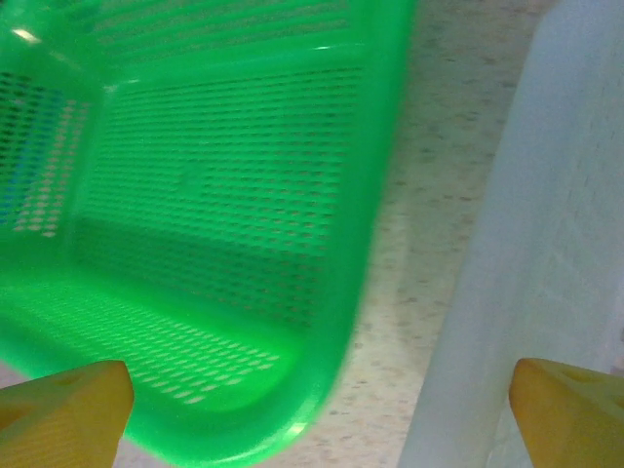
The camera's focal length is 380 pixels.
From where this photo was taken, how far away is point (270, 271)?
24.5 centimetres from the camera.
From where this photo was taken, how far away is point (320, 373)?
11.7 centimetres from the camera.
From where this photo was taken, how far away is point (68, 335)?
21.4 centimetres from the camera.
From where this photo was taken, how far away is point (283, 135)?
26.2 centimetres from the camera.
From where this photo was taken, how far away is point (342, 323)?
11.7 centimetres from the camera.
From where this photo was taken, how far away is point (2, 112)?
32.1 centimetres from the camera.
